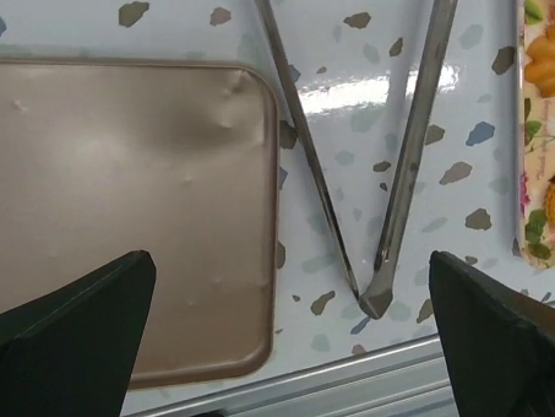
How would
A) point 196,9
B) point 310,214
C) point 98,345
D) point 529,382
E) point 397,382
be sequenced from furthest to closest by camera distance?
point 397,382, point 310,214, point 196,9, point 98,345, point 529,382

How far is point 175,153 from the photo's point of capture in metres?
0.240

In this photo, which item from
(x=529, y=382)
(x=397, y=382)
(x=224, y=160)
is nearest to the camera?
(x=529, y=382)

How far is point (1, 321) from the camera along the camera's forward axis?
0.096 m

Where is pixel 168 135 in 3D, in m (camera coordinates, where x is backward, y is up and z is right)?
(-0.235, 0.036, -0.053)

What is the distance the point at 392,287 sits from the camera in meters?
0.299

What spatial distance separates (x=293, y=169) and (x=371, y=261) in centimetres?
7.9

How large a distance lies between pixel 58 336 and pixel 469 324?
88mm

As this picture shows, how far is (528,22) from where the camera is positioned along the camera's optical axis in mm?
237

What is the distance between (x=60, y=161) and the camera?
0.232 meters

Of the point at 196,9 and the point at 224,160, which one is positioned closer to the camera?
the point at 196,9

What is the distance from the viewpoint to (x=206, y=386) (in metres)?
0.309

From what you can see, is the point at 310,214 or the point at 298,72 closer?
the point at 298,72

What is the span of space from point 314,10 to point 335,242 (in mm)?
125

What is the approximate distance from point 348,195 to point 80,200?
139mm

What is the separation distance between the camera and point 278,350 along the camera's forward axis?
0.306m

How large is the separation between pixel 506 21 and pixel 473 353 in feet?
0.662

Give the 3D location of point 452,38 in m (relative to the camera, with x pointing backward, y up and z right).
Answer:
(-0.238, 0.089, 0.092)

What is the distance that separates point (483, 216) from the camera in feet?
0.946

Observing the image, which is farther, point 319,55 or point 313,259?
point 313,259

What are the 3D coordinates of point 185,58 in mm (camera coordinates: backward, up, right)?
(-223, 70, -43)

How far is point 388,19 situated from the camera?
229mm
